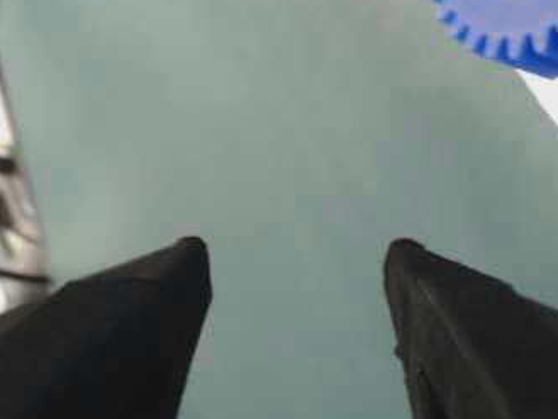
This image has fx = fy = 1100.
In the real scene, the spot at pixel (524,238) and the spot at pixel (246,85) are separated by 6 inches, point to point.
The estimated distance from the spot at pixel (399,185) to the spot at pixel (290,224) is 2 inches.
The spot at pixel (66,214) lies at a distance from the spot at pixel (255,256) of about 6 inches.
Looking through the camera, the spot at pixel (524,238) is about 12 inches away.
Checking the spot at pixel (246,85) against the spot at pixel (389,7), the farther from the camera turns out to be the spot at pixel (246,85).
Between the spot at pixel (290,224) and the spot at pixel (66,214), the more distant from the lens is the spot at pixel (66,214).
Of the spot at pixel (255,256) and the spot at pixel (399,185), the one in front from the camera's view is the spot at pixel (399,185).
